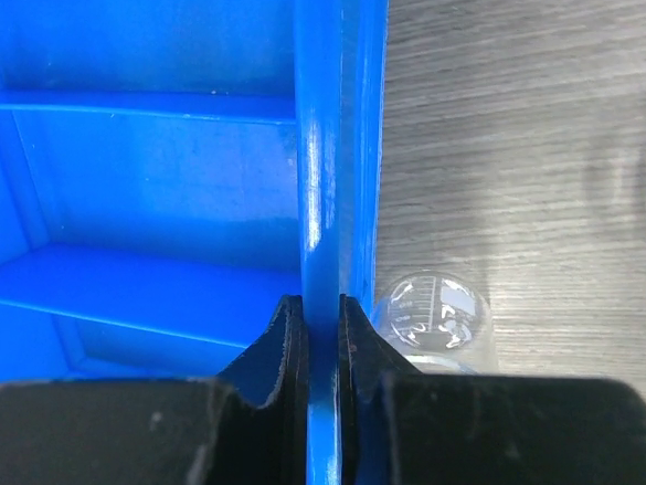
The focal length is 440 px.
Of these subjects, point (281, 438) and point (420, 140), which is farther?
point (420, 140)

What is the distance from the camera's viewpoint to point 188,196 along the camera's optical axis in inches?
8.37

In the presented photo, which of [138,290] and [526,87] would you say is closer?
[526,87]

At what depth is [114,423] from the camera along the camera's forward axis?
3.2 cm

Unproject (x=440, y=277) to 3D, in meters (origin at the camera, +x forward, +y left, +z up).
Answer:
(0.195, -0.053, -0.016)

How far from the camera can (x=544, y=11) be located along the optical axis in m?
0.146

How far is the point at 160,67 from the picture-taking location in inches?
7.43

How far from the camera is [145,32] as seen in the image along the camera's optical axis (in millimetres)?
185

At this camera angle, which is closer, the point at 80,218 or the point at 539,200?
the point at 539,200

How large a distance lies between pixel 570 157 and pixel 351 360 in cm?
12.6

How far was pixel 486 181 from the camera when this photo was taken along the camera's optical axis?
173 millimetres

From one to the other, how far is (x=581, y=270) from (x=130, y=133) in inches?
8.27

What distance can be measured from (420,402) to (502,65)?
0.154m

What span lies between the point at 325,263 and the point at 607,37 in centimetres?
12.4

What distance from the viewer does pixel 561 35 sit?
147 mm

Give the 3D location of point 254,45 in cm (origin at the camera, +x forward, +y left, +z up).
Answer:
(17.7, 2.8, 7.9)

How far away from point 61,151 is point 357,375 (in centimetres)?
21.4

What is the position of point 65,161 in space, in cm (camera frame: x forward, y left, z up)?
(22.6, 13.3, 4.2)

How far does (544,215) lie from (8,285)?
25.1 centimetres

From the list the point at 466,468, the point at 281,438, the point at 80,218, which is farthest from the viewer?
the point at 80,218

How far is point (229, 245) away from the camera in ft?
0.715

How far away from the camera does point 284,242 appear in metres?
0.208

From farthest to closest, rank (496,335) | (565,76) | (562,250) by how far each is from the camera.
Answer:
(496,335) > (562,250) > (565,76)
